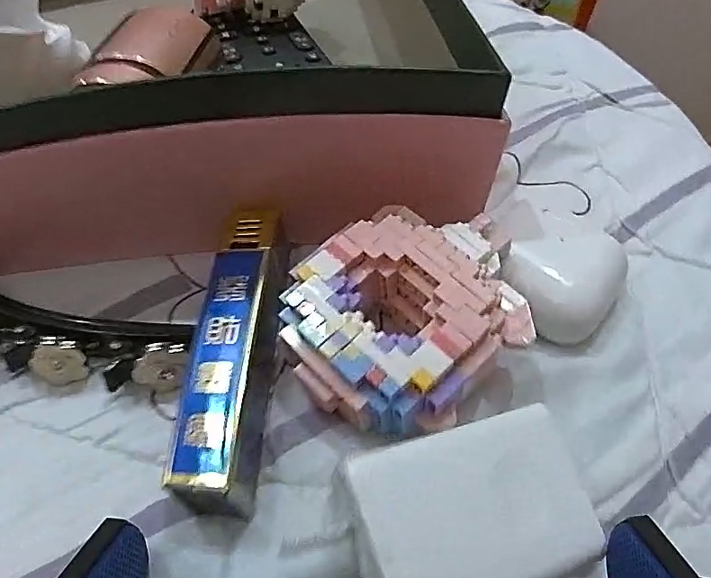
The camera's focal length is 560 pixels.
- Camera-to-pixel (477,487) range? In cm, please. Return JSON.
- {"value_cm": 10.3}
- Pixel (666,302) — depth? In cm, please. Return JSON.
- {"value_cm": 16.3}
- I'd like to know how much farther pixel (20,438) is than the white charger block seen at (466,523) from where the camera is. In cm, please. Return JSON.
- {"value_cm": 2.4}
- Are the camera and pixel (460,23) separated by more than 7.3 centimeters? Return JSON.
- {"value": true}
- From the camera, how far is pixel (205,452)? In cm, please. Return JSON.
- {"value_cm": 10.7}
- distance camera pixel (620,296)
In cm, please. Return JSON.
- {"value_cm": 16.3}
